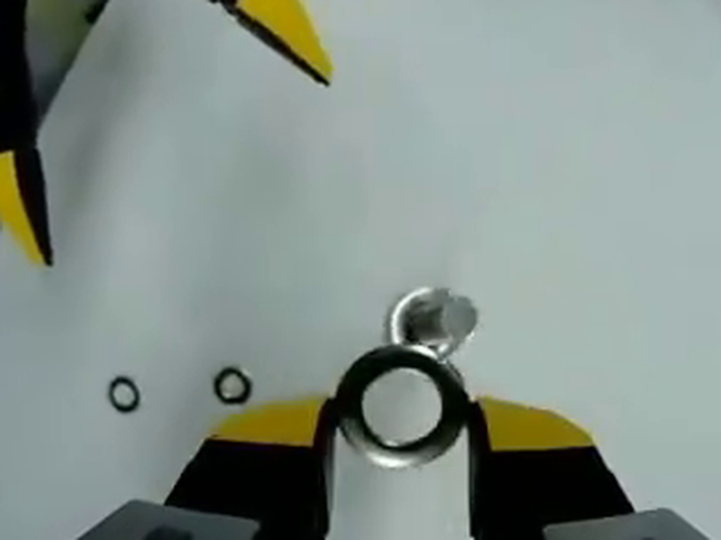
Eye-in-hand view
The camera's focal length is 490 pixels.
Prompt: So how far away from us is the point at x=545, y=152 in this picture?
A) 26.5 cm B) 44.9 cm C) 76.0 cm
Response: A)

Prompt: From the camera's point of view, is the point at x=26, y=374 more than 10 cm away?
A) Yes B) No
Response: A)

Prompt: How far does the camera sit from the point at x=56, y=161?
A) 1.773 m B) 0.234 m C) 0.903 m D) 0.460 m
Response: B)

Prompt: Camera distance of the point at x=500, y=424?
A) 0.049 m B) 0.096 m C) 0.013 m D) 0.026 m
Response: B)

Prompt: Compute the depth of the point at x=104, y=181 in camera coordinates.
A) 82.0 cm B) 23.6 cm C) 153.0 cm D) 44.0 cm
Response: B)

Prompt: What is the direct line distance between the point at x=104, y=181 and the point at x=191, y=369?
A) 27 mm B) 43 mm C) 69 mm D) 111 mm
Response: D)

